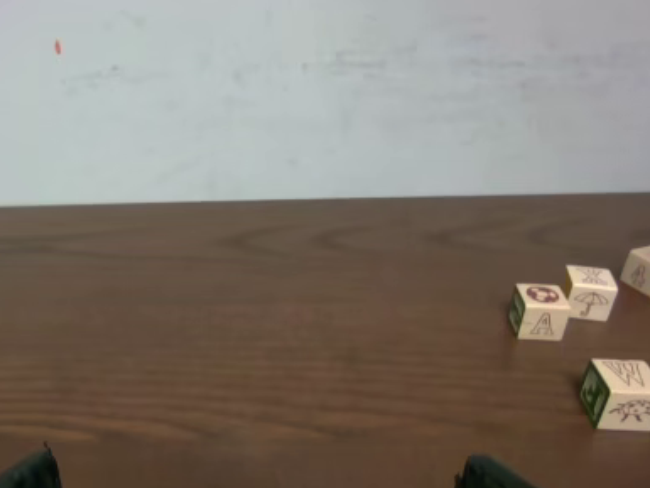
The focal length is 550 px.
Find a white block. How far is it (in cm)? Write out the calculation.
Location: (595, 287)
Endpoints: (592, 267), (592, 319)
Apparent size = 319 - 267 = 52 px
Actual size ≈ 3.9 cm
Depth = focal length * actual size / apparent size = 550 * 3.9 / 52 = 41.2 cm
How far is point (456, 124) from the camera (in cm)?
56.1
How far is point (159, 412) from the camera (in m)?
0.341
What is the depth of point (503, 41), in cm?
51.9
